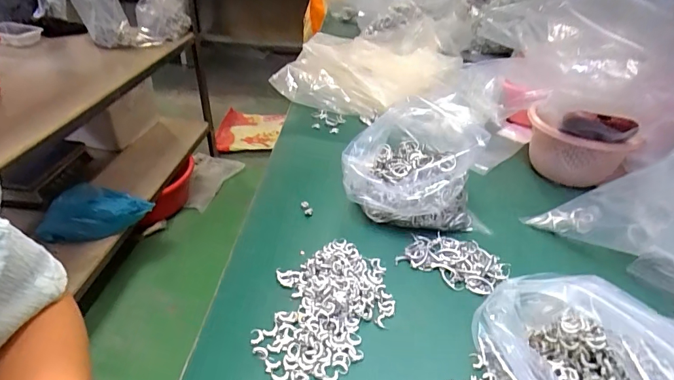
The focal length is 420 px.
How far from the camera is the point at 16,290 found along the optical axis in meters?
0.301

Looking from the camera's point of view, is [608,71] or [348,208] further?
[608,71]

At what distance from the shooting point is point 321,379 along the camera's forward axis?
0.340m

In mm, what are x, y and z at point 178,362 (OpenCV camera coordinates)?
(-428, 467, 1134)

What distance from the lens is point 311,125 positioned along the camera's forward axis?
717mm

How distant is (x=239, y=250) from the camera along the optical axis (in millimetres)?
458

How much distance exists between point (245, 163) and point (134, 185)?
48.7 cm

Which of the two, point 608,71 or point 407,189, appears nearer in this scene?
point 407,189

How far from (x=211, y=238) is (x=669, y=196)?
4.137 feet

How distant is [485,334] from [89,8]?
1.676 metres

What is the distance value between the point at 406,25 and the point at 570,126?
568mm

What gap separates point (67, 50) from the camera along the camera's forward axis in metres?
1.475

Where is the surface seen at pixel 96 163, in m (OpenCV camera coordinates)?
(-0.880, -0.097, 1.531)

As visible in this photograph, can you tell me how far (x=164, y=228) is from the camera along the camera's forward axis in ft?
4.981

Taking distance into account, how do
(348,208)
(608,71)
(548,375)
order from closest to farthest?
(548,375)
(348,208)
(608,71)

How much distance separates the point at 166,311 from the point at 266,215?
849 mm

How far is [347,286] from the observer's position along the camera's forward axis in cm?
40.7

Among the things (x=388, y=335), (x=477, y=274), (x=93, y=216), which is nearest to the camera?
(x=388, y=335)

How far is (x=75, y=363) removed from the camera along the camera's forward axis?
315 mm

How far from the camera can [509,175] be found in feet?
2.015

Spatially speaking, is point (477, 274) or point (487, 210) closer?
point (477, 274)

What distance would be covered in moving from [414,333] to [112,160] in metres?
1.487

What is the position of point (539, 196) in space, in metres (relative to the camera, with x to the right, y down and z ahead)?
(0.276, 0.009, 0.571)
